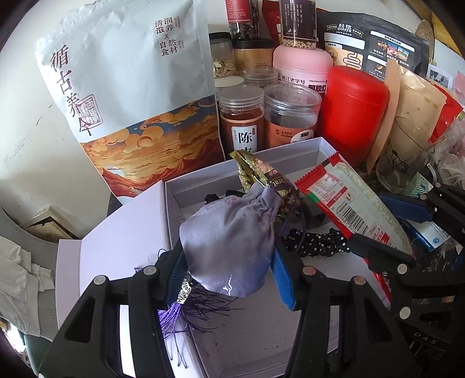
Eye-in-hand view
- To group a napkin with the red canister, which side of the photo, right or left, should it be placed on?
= right
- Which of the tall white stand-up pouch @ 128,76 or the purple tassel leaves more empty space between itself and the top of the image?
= the purple tassel
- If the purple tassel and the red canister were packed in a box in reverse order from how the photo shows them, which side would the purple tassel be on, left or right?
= right
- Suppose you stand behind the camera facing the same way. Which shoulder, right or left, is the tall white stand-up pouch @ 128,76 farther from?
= right
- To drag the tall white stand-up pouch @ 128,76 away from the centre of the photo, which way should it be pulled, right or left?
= left
